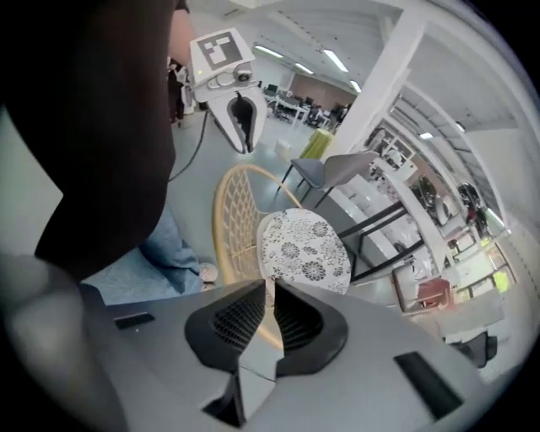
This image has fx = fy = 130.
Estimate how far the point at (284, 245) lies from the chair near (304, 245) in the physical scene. 8.7 centimetres
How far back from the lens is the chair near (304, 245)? 52.4 centimetres
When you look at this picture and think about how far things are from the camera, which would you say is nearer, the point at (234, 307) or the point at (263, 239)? The point at (234, 307)
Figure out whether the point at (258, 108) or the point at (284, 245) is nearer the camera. The point at (258, 108)
